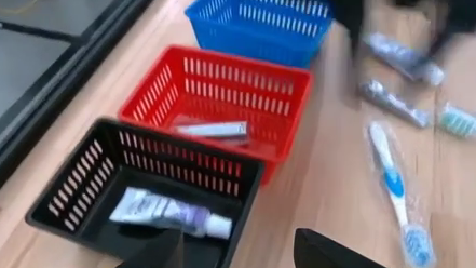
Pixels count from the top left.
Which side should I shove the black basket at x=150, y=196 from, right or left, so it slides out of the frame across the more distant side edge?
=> Left
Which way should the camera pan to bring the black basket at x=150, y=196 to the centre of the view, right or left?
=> Left
